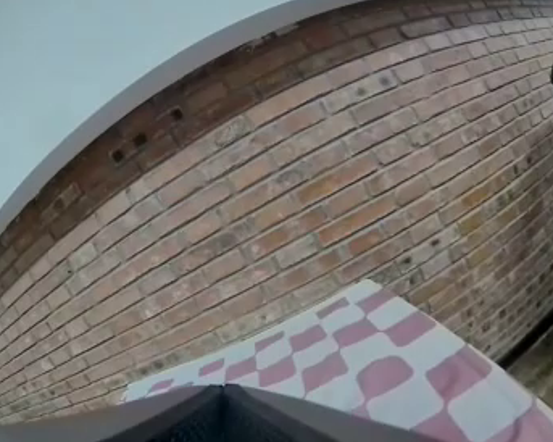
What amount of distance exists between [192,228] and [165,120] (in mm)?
294

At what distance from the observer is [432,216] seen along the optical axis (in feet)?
2.201

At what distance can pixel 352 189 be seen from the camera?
643 mm

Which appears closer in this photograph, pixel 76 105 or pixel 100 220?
pixel 76 105

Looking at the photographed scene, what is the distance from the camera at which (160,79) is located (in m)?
0.495

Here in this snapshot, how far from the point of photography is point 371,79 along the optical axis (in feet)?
2.089

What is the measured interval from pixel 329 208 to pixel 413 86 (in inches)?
17.34

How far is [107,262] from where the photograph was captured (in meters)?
0.581

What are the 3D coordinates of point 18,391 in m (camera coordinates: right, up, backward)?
(-1.138, -0.725, -0.541)

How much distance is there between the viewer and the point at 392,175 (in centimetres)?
65.2

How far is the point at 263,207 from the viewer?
62.0 centimetres

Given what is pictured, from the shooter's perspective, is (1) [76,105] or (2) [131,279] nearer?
(1) [76,105]

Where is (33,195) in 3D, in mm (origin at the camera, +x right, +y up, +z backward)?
(-677, 105, -494)

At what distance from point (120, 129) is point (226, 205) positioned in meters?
0.361

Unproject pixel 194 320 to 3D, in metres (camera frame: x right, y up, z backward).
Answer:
(-0.225, -0.275, -0.613)

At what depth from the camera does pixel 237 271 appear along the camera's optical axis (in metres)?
0.620

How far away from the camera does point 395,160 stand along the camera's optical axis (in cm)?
65.3

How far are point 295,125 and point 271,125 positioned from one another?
60 millimetres

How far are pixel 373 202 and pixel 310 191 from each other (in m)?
0.172

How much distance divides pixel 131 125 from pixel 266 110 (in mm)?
356
